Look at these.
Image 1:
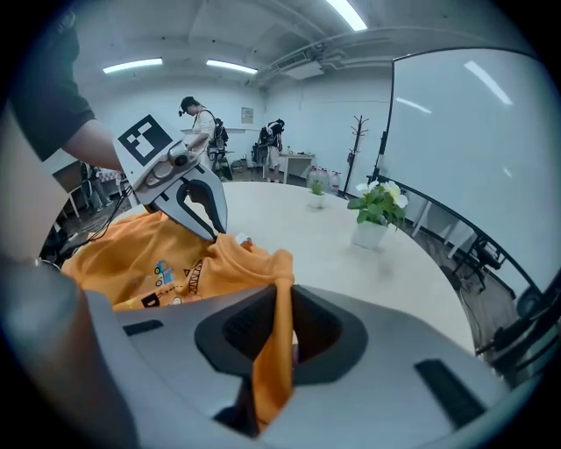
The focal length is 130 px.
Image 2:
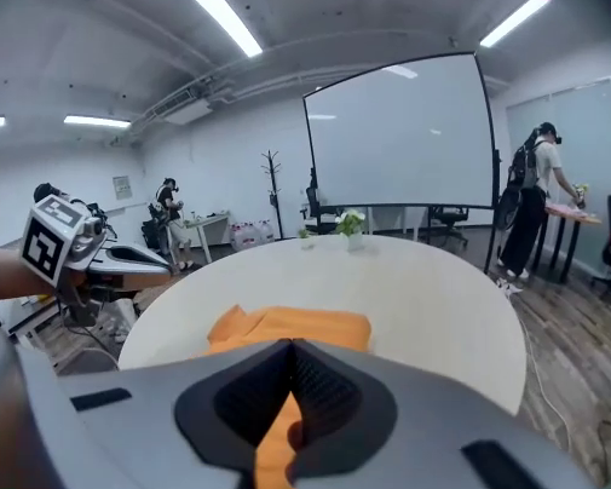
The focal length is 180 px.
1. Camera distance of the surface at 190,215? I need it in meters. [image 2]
Roughly 3.68 metres from the viewpoint.
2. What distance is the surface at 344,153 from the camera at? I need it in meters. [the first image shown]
Depth: 2.51 metres.
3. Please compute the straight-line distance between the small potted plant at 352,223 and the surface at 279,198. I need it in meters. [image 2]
Approximately 2.80 metres.
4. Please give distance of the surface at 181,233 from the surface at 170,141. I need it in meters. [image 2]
Around 2.57 metres, point to point.
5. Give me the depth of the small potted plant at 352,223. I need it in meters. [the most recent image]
Estimated at 0.64 metres.
